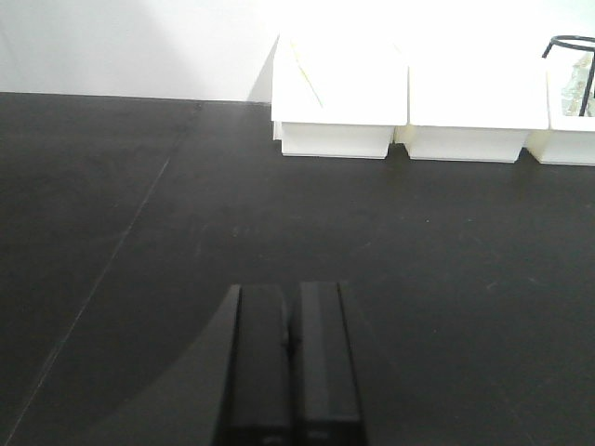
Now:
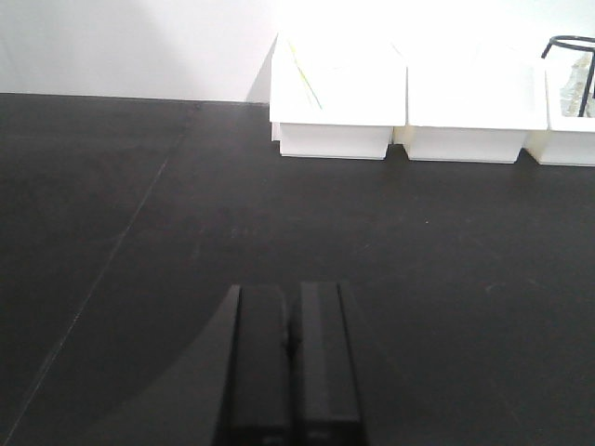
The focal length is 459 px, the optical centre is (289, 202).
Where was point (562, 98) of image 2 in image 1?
[563, 98]
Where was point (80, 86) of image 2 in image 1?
[82, 86]
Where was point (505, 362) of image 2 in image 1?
[505, 360]
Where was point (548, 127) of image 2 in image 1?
[549, 127]
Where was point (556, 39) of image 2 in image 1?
[557, 39]
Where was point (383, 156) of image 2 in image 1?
[384, 155]
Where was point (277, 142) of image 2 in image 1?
[278, 141]
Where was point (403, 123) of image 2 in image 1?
[404, 122]
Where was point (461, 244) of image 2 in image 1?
[462, 243]
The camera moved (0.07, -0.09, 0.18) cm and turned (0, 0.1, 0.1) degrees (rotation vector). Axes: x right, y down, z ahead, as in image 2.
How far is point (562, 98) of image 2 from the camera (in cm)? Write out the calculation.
In image 1: (563, 98)
Lens distortion: small
With the camera's turn undone = (563, 98) rotated by (0, -0.1, -0.1) degrees = (562, 98)
Shift in x = 562 - 562 = 0 px, too small to triangulate
Depth by eye: about 60.3 cm
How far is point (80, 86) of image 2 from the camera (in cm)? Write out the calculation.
In image 1: (82, 86)
Lens distortion: small
With the camera's turn undone = (82, 86) rotated by (0, -0.1, -0.1) degrees = (81, 86)
Shift in x = 81 - 80 = 1 px, too small to triangulate
Depth by eye: about 74.7 cm
